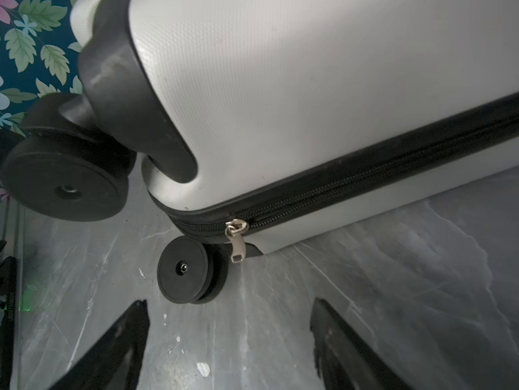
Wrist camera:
Question: Tell me the along-axis distance from the gripper's tips to the luggage at column 305, row 107.
A) 3.5 cm B) 1.7 cm
Answer: A

Question: Please say if the luggage at column 305, row 107 is on the left or right of the tool.
A) left B) right
Answer: B

Question: For the black zipper at column 276, row 210, what's the left/right correction for the gripper?
A) left: 3.1 cm B) right: 3.1 cm
Answer: B

Question: What vertical offset, in the gripper frame, lies between the luggage at column 305, row 107 and the gripper's approach axis?
A) down: 7.1 cm B) up: 7.1 cm
Answer: B

